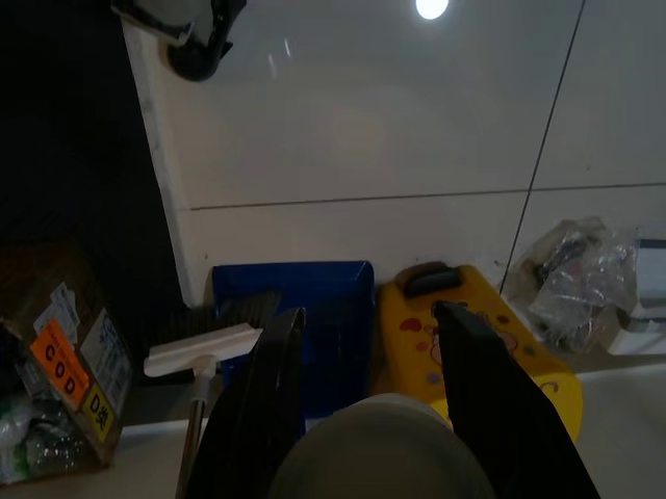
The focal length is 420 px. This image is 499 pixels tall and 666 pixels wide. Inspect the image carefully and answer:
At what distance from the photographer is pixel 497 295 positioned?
623 mm

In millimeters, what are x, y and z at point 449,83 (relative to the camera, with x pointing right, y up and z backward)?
(146, 203, -531)

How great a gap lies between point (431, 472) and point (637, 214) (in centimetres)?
77.7

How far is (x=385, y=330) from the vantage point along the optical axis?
2.021 ft

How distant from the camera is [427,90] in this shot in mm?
532

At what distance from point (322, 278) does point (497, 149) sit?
0.314 metres

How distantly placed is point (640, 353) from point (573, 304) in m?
0.235

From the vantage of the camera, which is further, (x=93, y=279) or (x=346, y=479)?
(x=93, y=279)

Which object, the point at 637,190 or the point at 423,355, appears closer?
the point at 423,355

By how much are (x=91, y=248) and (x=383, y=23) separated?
1.564ft

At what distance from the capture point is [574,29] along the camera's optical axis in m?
0.522

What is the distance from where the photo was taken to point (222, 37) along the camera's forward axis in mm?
458

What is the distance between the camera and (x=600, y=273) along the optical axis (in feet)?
2.161

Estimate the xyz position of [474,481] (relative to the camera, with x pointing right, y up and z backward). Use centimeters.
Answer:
(2.2, -3.8, -6.6)

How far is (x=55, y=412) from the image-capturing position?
53.7 cm

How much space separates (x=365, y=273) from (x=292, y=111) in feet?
0.881

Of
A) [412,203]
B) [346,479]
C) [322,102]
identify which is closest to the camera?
[346,479]

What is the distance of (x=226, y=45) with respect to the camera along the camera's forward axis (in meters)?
0.474

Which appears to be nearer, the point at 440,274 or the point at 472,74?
the point at 472,74

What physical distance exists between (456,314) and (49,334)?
1.716 ft

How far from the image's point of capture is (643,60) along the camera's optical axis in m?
0.555

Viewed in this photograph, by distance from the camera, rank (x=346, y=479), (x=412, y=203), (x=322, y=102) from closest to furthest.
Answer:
(x=346, y=479) → (x=322, y=102) → (x=412, y=203)

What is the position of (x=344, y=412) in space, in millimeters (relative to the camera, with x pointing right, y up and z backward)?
(2, -31, -76)
